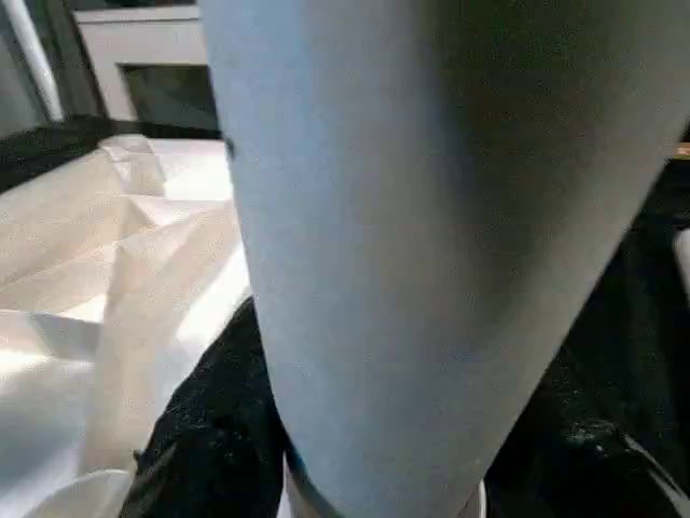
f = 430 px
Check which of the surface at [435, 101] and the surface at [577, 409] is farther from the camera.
surface at [577, 409]
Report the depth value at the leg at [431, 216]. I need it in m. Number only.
0.041
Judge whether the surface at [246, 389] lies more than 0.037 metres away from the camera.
Yes.
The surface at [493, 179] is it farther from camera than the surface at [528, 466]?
No.
